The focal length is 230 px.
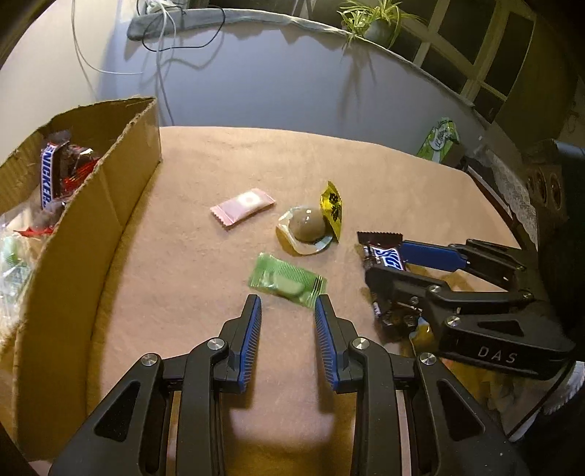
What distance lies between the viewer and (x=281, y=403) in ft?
0.311

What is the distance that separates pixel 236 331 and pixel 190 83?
0.651 metres

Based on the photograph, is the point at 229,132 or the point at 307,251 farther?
the point at 229,132

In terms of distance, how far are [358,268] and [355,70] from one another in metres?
0.668

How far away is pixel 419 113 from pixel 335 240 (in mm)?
842

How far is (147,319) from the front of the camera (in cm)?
10.3

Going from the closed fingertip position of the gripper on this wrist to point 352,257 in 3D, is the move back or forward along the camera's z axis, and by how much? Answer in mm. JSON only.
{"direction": "forward", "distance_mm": 35}

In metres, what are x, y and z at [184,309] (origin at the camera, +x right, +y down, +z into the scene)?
(-0.059, 0.037, 0.114)

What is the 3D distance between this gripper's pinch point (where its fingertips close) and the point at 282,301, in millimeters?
4

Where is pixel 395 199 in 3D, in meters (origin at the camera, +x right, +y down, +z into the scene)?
(0.120, -0.050, 0.229)

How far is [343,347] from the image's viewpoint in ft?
0.256

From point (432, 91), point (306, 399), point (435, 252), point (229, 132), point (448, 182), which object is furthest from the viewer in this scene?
point (432, 91)

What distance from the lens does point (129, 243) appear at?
0.415 feet

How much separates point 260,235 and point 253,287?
0.041 m

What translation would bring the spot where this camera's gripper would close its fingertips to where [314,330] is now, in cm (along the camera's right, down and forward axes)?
(1.5, 1.6, -0.5)

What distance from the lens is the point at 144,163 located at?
0.143m

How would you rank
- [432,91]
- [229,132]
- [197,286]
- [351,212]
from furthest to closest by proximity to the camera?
[432,91] → [229,132] → [351,212] → [197,286]

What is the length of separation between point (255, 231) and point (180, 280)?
6.2 cm

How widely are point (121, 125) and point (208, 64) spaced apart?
460 mm

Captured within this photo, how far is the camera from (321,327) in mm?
97

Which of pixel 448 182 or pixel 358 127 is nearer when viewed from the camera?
pixel 448 182

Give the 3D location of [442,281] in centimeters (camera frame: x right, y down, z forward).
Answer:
(8.5, 2.1, 10.2)

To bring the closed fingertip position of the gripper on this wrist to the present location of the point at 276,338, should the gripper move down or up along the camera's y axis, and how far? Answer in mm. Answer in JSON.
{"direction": "down", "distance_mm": 18}

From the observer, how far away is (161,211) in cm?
14.9

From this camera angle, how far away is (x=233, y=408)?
88 millimetres

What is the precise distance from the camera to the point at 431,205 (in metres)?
0.243

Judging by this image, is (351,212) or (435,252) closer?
(435,252)
